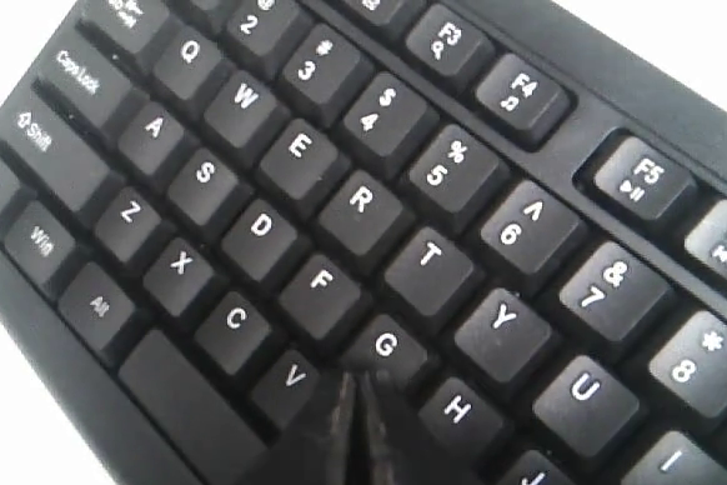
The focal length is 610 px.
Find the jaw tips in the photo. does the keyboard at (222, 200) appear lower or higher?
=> higher
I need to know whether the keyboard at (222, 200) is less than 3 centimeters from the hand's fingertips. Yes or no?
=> no
